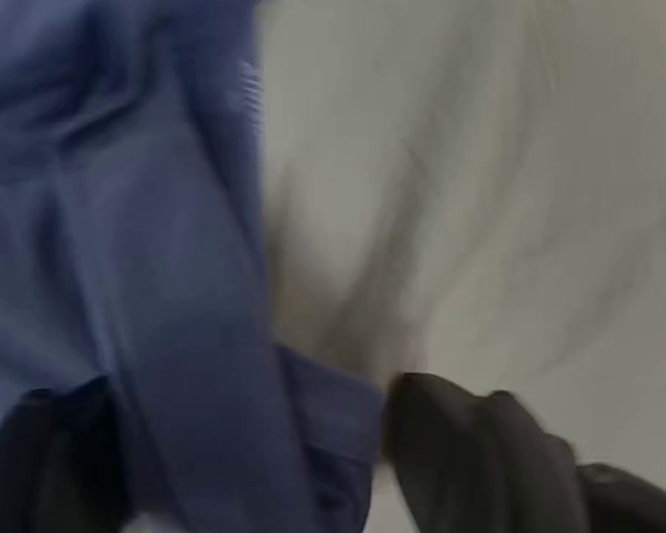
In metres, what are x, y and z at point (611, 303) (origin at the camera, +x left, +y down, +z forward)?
(-0.092, 0.015, 0.119)

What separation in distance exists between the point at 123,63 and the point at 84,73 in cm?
1.5

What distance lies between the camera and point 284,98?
11.4cm

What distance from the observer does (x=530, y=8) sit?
13.3 cm

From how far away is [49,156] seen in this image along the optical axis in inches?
4.21

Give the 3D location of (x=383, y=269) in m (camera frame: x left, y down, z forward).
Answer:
(-0.013, 0.001, 0.110)

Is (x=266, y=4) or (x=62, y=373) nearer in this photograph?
(x=62, y=373)

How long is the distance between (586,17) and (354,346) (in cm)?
16.7

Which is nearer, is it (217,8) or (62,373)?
(62,373)

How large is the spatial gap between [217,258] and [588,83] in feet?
0.486

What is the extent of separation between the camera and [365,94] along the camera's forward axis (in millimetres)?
116

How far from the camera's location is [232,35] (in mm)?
124

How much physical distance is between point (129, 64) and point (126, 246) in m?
0.061

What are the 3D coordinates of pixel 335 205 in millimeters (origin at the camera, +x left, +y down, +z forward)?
(-1, -16, 111)

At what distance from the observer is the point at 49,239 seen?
107 mm

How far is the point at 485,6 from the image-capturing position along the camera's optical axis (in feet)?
0.425

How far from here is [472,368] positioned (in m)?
0.109

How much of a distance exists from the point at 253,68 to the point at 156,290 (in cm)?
7.7

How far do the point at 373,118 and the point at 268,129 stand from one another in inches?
1.24

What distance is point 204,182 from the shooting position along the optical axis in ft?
0.368
